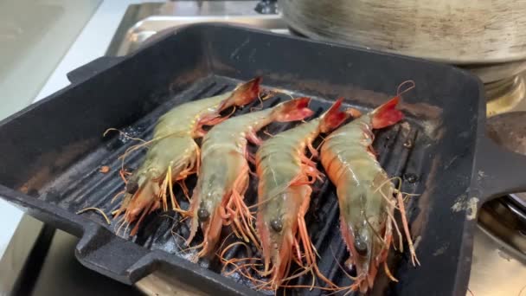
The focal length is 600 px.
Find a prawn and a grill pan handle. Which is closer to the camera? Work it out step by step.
Prawn: at (364, 193), depth: about 45.7 cm
Grill pan handle: at (110, 254), depth: about 37.5 cm
Compare the depths: 37.5 < 45.7
Closer to the camera: grill pan handle
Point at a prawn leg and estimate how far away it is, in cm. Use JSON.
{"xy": [407, 228], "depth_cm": 43.0}
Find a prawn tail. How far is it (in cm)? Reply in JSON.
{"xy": [242, 94], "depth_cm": 59.3}
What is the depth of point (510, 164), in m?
0.42
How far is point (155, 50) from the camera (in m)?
0.59
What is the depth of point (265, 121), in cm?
56.5
